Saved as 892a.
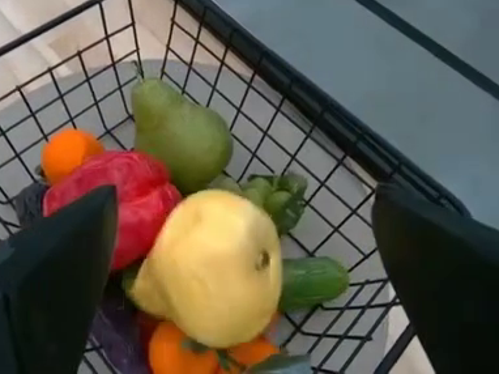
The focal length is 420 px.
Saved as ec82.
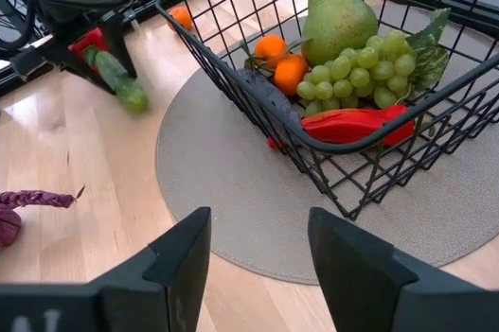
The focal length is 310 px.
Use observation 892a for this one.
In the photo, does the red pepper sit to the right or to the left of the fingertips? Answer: left
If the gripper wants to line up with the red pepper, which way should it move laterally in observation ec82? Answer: right
